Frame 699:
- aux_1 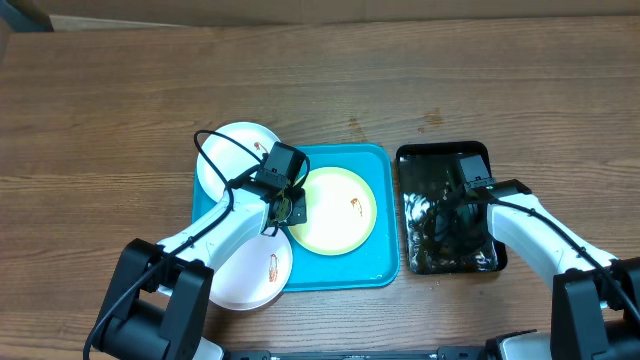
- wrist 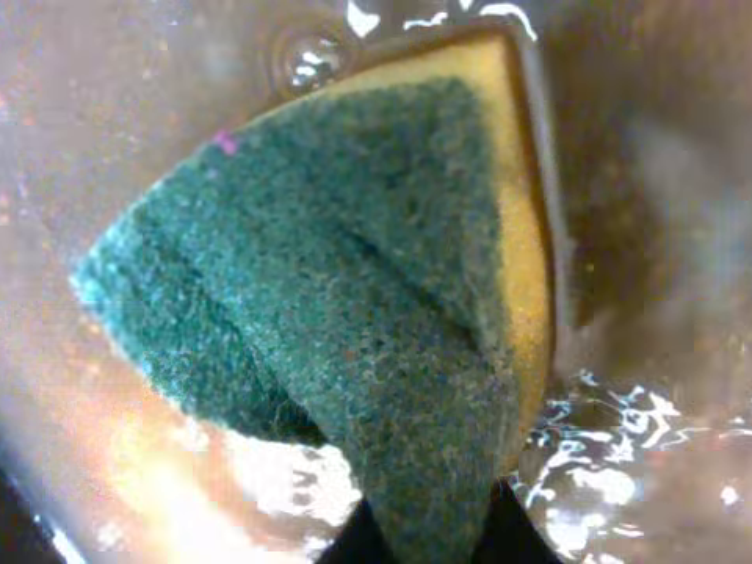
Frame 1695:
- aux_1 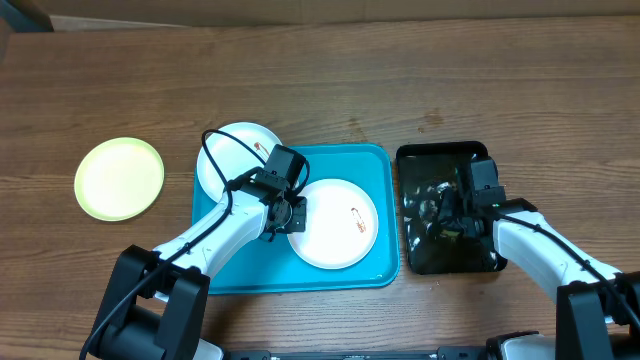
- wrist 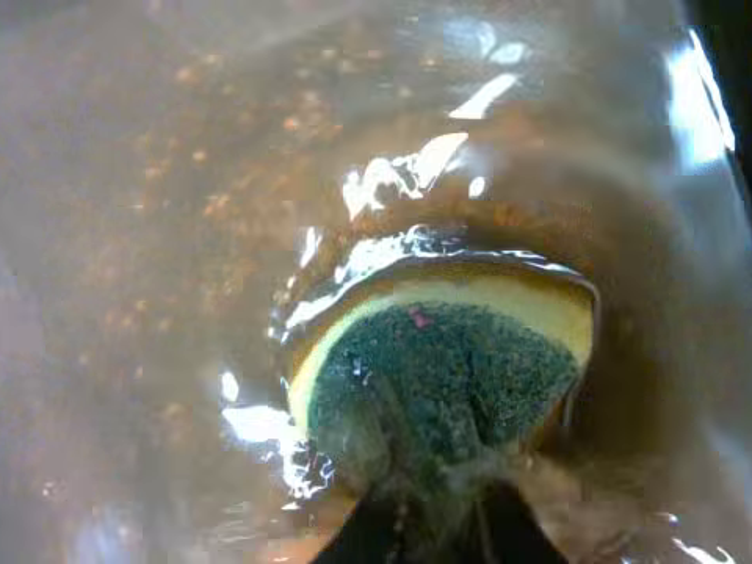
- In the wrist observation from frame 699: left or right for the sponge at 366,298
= left
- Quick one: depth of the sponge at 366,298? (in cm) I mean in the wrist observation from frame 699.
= 7.9
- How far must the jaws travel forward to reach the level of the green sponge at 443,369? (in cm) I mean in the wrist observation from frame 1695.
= 0.6
